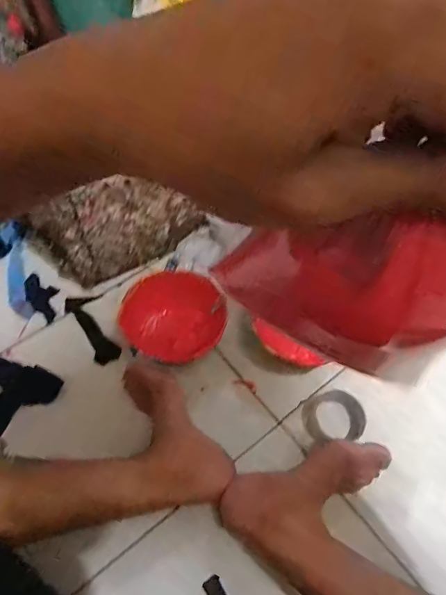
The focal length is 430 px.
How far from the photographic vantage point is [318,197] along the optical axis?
0.121 metres

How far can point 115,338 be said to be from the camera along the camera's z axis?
776 millimetres

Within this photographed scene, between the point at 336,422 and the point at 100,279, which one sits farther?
the point at 100,279

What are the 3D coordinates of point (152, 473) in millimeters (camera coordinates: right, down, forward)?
(-93, 233, 572)

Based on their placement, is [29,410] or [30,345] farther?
[30,345]

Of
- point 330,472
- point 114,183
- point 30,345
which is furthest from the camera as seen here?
point 30,345

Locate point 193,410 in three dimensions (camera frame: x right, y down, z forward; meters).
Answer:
(-0.047, 0.181, 0.689)

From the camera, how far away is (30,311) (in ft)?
2.648

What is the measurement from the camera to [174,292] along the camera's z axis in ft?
2.524

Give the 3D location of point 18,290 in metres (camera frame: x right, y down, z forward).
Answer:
(-0.398, -0.013, 0.838)

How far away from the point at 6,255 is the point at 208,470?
0.590 meters

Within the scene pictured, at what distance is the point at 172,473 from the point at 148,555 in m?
0.126

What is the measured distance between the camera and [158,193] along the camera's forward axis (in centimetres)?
73.5

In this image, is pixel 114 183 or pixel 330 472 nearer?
pixel 330 472

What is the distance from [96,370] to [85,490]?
9.52 inches

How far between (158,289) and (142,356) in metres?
0.130

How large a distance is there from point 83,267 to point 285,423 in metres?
0.445

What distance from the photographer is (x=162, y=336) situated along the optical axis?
766 millimetres

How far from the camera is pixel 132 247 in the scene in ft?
2.622

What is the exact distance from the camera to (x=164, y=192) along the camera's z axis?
733 millimetres

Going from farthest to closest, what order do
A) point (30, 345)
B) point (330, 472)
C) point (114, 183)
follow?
point (30, 345) > point (114, 183) > point (330, 472)

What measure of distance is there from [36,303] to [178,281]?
274mm

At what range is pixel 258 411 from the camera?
0.708 meters
